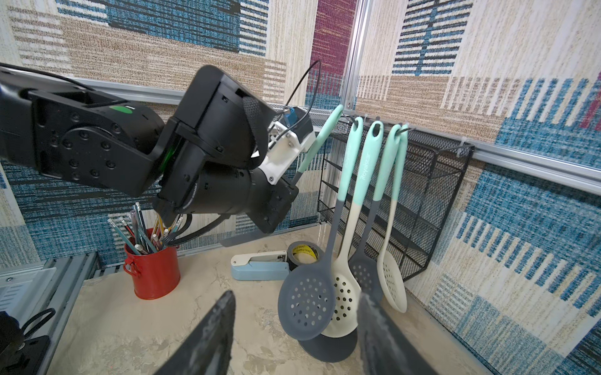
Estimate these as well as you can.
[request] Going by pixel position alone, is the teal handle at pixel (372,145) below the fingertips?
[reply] no
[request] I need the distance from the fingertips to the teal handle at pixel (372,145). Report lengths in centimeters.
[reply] 22.4cm
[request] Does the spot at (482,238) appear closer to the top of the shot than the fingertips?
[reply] yes
